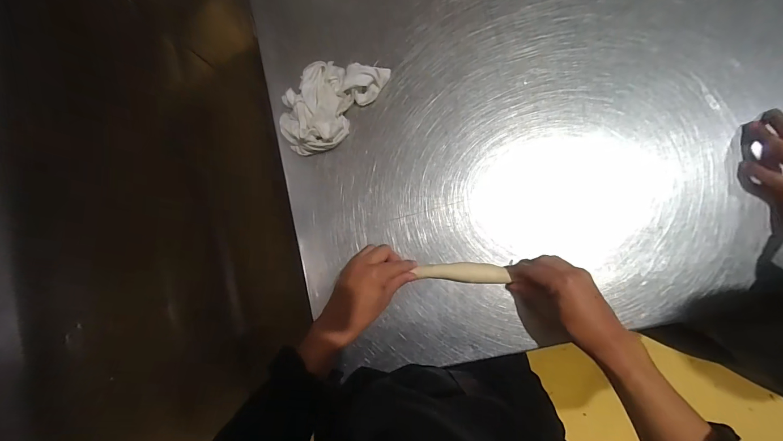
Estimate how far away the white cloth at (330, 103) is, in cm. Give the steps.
Edge pixels: (368, 65), (298, 154)
Real size ~ 16.4 cm
Size in the image = sqrt((368 - 298)**2 + (154 - 65)**2) = 113 px
Focal length ~ 340 px
Depth = focal length * real size / size in the image = 340 * 16.4 / 113 = 49.3 cm
